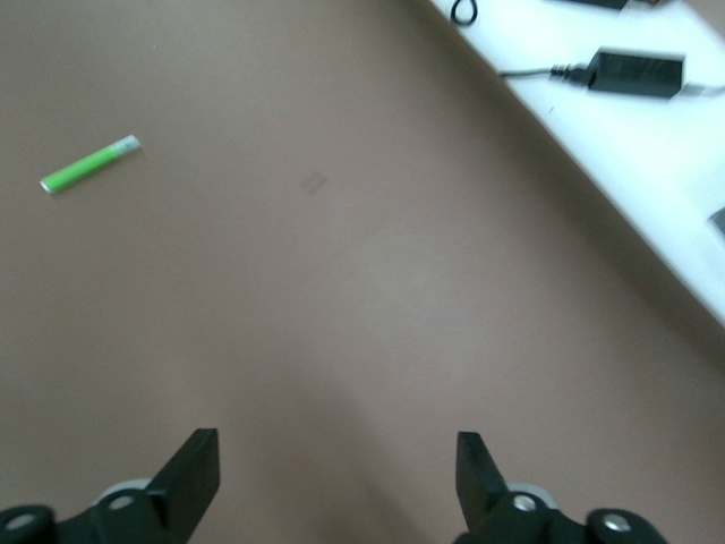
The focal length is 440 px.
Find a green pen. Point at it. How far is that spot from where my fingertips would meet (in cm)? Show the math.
Where the fingertips would meet: at (338, 442), depth ~ 16.4 cm
Green pen: at (71, 175), depth ~ 56.9 cm
Ahead = object depth - fingertip depth = 56.9 - 16.4 = 40.5 cm
Right of the fingertips ~ -37.4 cm
Down from the fingertips ~ -19.5 cm
Total distance = sqrt(ahead**2 + right**2 + down**2) = sqrt(40.5**2 + (-37.4)**2 + (-19.5)**2) = 58.5 cm
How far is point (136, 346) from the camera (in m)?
0.536
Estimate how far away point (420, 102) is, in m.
0.564
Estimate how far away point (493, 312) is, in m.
0.518
